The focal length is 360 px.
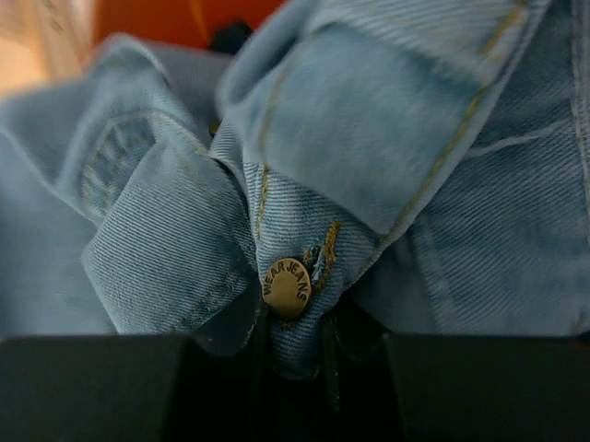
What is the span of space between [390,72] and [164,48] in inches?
2.96

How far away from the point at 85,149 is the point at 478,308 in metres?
0.132

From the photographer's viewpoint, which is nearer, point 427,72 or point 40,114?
point 427,72

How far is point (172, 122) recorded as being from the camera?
0.109 m

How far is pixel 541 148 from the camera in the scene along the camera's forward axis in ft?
0.357

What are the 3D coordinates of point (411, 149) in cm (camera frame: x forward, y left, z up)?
(8.9, -2.8, 1.9)

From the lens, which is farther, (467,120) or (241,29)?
(241,29)

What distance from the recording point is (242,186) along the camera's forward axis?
0.335ft

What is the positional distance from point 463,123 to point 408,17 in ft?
0.095

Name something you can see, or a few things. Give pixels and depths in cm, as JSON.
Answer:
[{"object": "round brass button", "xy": [287, 288], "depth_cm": 9.2}]

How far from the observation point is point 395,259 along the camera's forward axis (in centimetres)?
11.1

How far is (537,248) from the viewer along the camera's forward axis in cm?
10.9

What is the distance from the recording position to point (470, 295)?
10.7cm

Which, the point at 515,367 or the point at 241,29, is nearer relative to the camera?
the point at 515,367

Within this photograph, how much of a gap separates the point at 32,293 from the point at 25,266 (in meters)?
0.010

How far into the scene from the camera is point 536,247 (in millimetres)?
109

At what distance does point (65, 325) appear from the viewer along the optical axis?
0.130 metres

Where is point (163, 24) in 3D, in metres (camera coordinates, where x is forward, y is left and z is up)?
(0.177, 0.067, 0.100)
